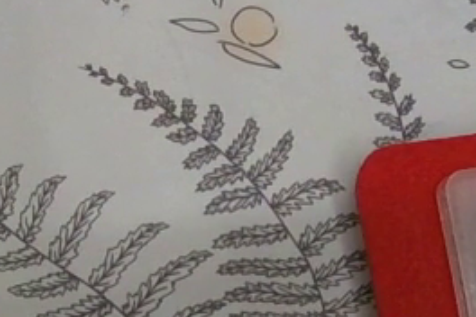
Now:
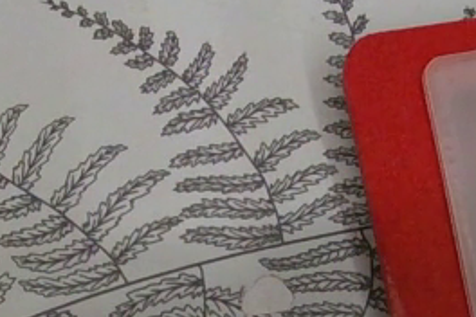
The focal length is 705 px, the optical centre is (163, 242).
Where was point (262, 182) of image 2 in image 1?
[307, 267]
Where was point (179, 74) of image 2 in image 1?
[222, 150]
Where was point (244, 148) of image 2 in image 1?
[289, 230]
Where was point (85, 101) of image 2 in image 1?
[125, 175]
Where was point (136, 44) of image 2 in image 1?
[178, 116]
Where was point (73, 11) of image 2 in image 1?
[112, 79]
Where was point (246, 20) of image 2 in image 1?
[291, 96]
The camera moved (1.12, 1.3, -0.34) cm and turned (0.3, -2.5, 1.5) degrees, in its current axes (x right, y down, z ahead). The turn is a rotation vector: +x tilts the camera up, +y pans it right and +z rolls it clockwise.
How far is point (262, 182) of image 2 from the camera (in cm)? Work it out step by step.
Match in image 1: (307, 267)
Lens distortion: small
With the camera's turn undone = (307, 267) rotated by (-0.3, 2.5, -1.5) degrees = (340, 267)
Shift in y = 267 − 182 = 85 px
Pixels from centre = 267 − 242 = 25 px
Depth = (focal length × move down − pixels from centre × move ahead) / shift = (705 × 1.3 − 25 × (-0.34)) / 85 = (916.5 − (-8.5)) / 85 = 925 / 85 = 10.9 cm
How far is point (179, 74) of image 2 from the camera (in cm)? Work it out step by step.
Match in image 1: (222, 150)
Lens distortion: small
With the camera's turn undone = (222, 150) rotated by (-0.3, 2.5, -1.5) degrees = (251, 151)
Shift in y = 151 − 74 = 77 px
Pixels from centre = 151 − 242 = -91 px
Depth = (focal length × move down − pixels from centre × move ahead) / shift = (705 × 1.3 − (-91) × (-0.34)) / 77 = (916.5 − 30.94) / 77 = 885.56 / 77 = 11.5 cm
